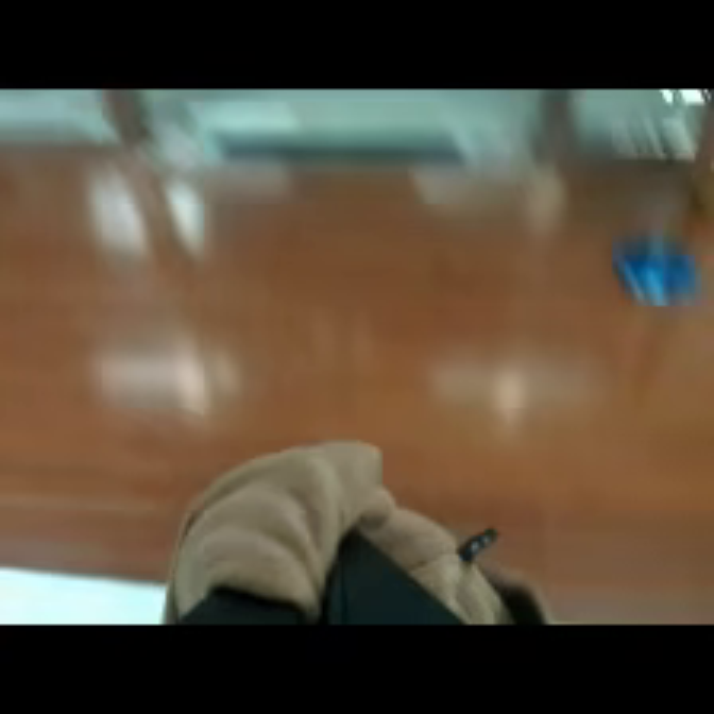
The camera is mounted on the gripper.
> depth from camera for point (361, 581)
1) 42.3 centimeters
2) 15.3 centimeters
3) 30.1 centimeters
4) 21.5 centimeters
2)
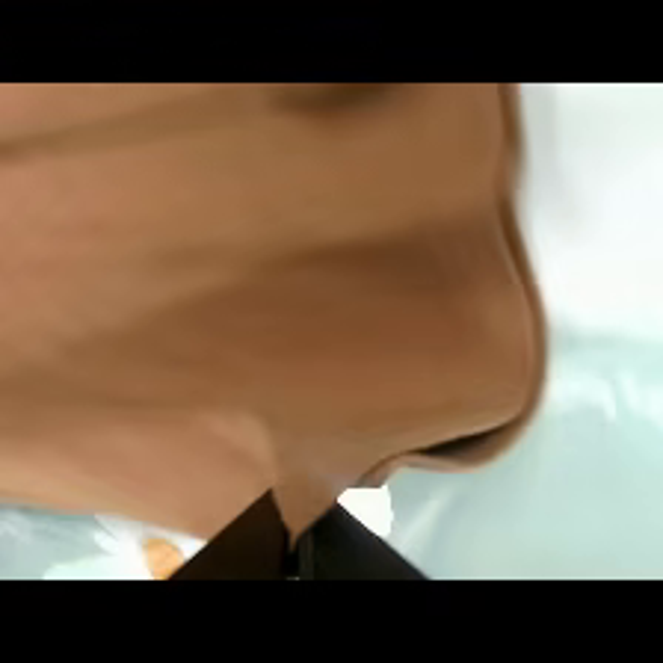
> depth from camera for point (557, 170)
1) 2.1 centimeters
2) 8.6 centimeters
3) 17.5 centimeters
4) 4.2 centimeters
3)
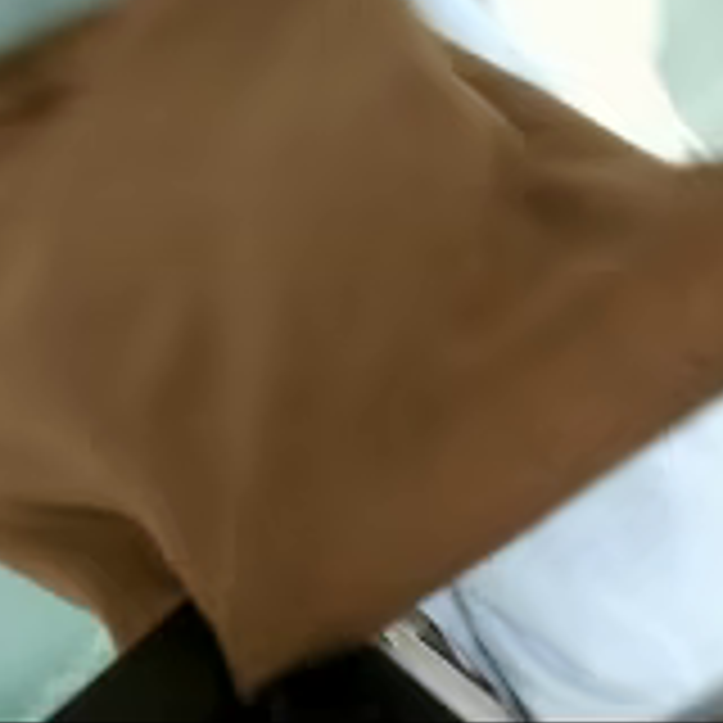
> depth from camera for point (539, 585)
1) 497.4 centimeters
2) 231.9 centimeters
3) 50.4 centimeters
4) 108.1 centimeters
3)
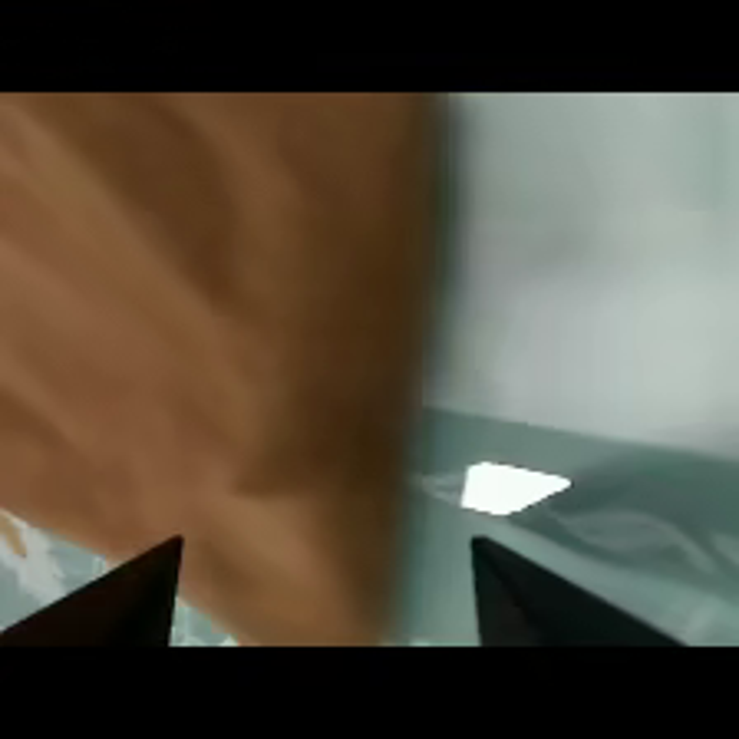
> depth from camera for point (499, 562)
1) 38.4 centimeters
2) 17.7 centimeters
2)
